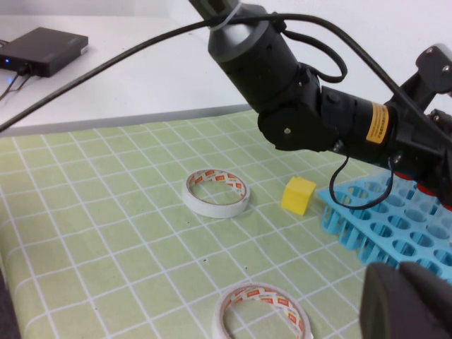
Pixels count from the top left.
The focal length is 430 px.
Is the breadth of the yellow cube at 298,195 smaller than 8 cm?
Yes

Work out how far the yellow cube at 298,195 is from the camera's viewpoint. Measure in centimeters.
58.8

